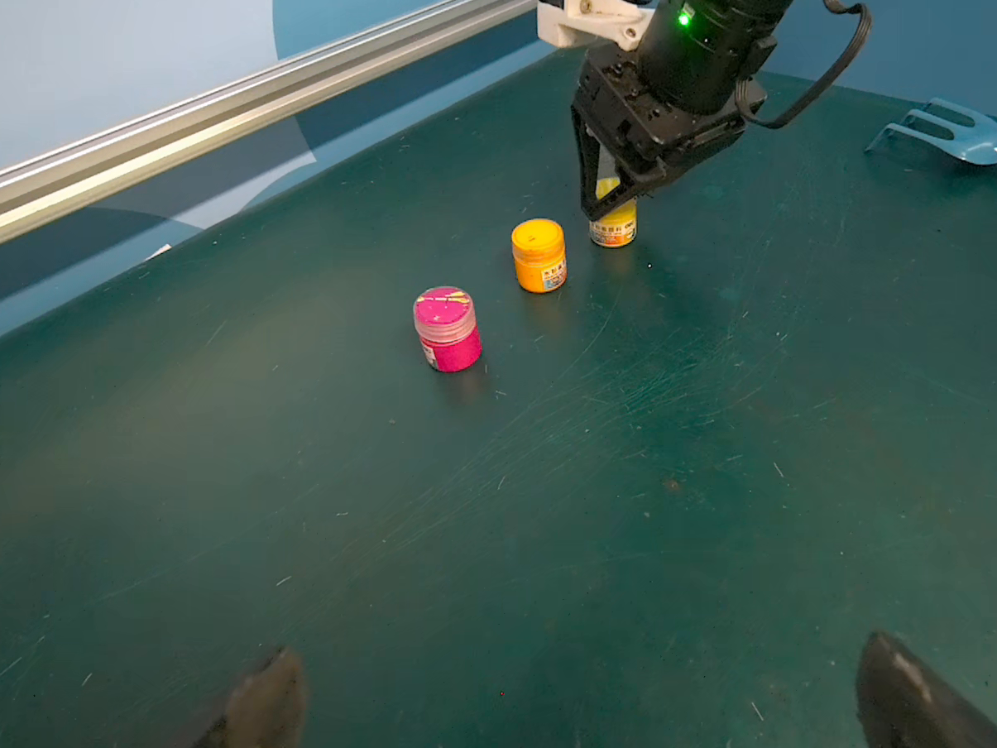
The distance from the fingertips to the pink jar at pixel (443, 311) is 219 mm.
Distance from the fingertips to the yellow jar at pixel (537, 236): 271 mm.
